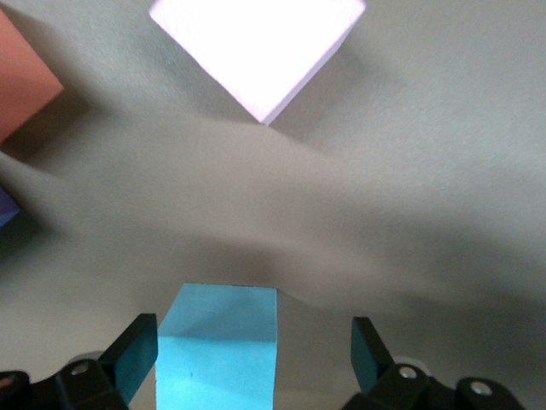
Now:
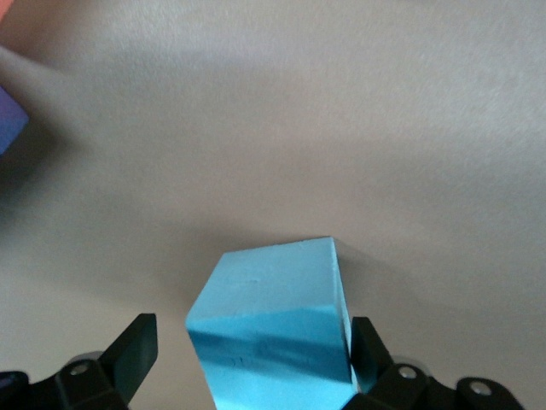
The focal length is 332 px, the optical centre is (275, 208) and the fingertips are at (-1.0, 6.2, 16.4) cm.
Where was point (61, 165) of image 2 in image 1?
[44, 248]
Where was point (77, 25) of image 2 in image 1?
[74, 143]
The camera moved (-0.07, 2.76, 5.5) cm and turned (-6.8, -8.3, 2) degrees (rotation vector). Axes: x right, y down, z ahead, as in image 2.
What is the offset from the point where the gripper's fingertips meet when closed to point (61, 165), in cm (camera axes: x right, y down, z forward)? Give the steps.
Match in image 1: (44, 248)
Lens distortion: small
Corrected for the turn = (44, 248) rotated by (6.8, 8.3, -2) degrees = (111, 213)
Disparity in x = 111 − 61 = 50 px
Pixels from centre = 111 − 275 = -164 px
Depth = (focal length × move right − pixels from centre × move ahead) ÷ disparity = (332 × (-0.07) − (-164) × 5.5) ÷ 50 = (-23.24 − (-902)) ÷ 50 = 878.76 ÷ 50 = 17.6 cm
Right of the camera ≈ -11.5 cm
Down from the camera ≈ -2.3 cm
From the fingertips = (right, down, depth) − fingertips = (-11.5, -2.3, 17.6) − (-1.0, 6.2, 16.4) = (-10.5, -8.5, 1.2) cm
Is that point where the fingertips would close? no
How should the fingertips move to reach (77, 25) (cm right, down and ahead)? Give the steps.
Match in image 1: (74, 143)
Lens distortion: small
Corrected for the turn = (74, 143) rotated by (6.8, 8.3, -2) degrees = (128, 113)
Disparity in y = 113 − 25 = 88 px
Pixels from centre = 113 − 208 = -95 px
Depth = (focal length × move down − pixels from centre × move ahead) ÷ disparity = (332 × 2.76 − (-95) × 5.5) ÷ 88 = (916.32 − (-522.5)) ÷ 88 = 1438.82 ÷ 88 = 16.4 cm
Right of the camera ≈ -9.9 cm
Down from the camera ≈ -9.2 cm
From the fingertips = (right, down, depth) − fingertips = (-9.9, -9.2, 16.4) − (-1.0, 6.2, 16.4) = (-8.9, -15.4, 0.0) cm
Is that point where the fingertips would close? no
